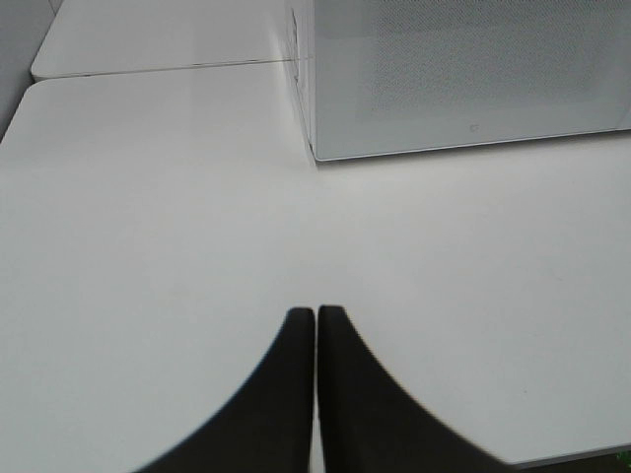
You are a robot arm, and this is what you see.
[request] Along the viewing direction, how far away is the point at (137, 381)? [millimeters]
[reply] The point at (137, 381) sits about 368 mm away.
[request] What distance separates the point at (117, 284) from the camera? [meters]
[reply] Its depth is about 0.429 m.
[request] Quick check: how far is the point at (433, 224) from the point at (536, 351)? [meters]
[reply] Somewhere around 0.140 m.
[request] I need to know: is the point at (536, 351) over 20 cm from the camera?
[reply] yep
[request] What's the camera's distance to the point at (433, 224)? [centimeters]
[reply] It's about 45.8 cm away.
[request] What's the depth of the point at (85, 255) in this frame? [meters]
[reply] Close to 0.452 m.
